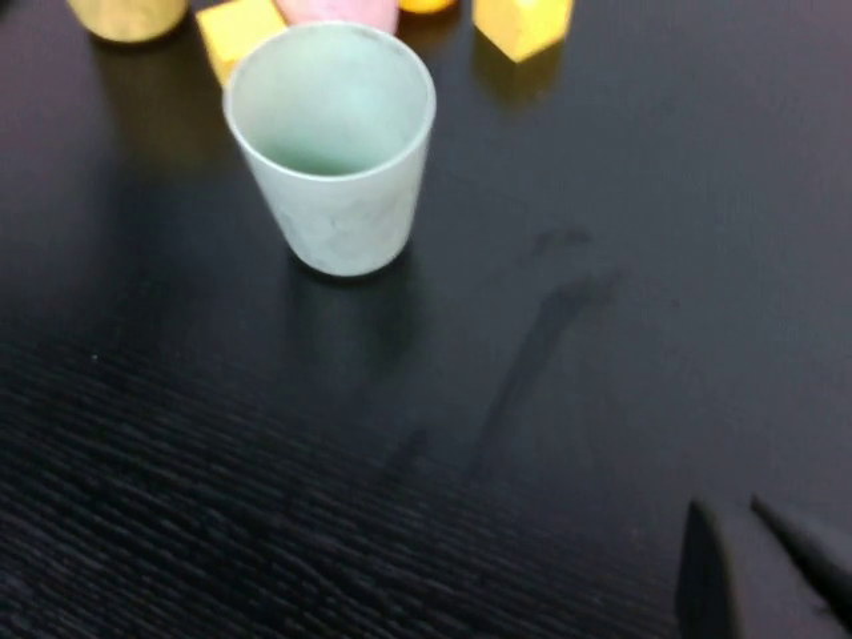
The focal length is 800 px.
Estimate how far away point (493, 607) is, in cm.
30.9
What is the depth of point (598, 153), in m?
0.410
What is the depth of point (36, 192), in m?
0.392
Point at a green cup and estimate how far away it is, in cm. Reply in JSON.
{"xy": [333, 139], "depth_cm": 36.9}
